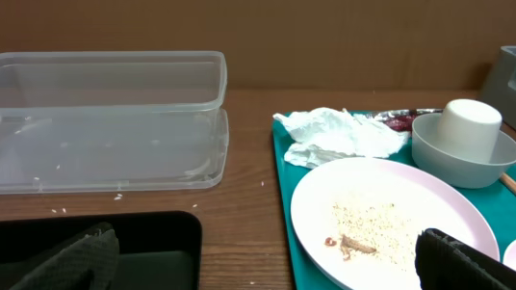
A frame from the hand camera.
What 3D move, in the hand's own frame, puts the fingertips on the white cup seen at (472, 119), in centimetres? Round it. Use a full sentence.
Move the gripper 22 centimetres right, 7 centimetres down and 24 centimetres forward.

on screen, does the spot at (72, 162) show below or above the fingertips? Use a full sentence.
The spot at (72, 162) appears above the fingertips in the image.

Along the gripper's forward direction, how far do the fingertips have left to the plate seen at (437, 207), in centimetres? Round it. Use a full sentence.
The approach depth from the fingertips to the plate seen at (437, 207) is about 19 centimetres.

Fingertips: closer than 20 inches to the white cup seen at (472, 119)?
Yep.

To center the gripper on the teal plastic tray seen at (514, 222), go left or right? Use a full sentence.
The teal plastic tray seen at (514, 222) is positioned to the gripper's right.

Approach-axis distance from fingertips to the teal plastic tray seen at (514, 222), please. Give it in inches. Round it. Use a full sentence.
The teal plastic tray seen at (514, 222) lies ahead of the gripper tips, along the gripper axis, by 7 inches.

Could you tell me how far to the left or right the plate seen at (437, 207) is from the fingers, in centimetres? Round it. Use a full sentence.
To line the gripper up with the plate seen at (437, 207), it needs to move 18 centimetres right.

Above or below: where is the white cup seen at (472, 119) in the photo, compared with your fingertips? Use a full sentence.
The white cup seen at (472, 119) appears above the fingertips in the photo.

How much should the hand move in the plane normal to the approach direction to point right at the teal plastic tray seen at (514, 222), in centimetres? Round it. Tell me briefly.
Go 26 centimetres right and 16 centimetres down.

